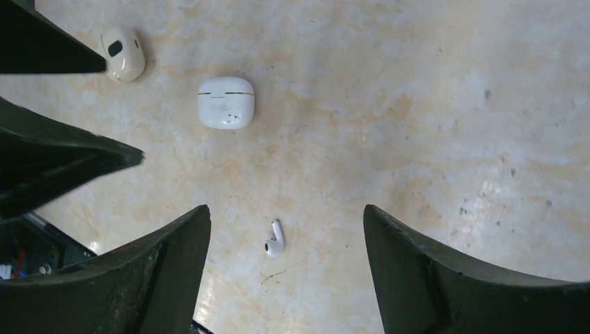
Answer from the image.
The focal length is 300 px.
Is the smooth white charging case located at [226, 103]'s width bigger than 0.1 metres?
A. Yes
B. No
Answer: B
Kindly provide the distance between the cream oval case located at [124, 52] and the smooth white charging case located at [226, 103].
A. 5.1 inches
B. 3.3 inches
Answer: A
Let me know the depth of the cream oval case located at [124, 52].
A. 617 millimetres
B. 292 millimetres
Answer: B
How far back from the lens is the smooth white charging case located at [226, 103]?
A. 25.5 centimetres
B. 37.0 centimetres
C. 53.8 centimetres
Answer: A
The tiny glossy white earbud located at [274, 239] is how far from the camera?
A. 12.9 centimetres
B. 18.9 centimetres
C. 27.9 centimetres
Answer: C
